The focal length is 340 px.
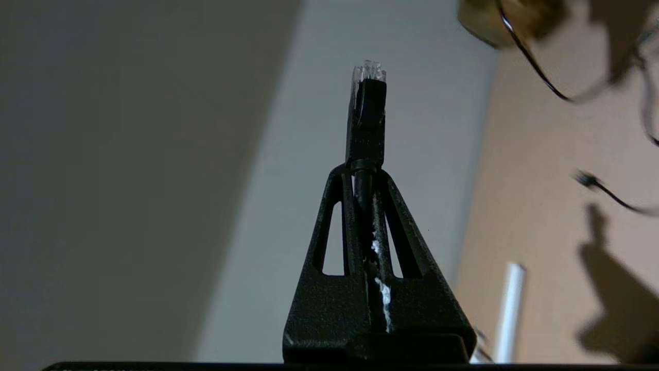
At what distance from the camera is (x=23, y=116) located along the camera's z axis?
401mm

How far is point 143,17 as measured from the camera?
0.430m

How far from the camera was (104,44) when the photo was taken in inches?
16.46

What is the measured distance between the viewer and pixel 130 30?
16.75 inches

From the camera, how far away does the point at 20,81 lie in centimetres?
40.1

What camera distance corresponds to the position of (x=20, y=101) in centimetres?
40.1

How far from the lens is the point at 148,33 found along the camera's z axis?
43.1cm

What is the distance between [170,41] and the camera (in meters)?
0.441
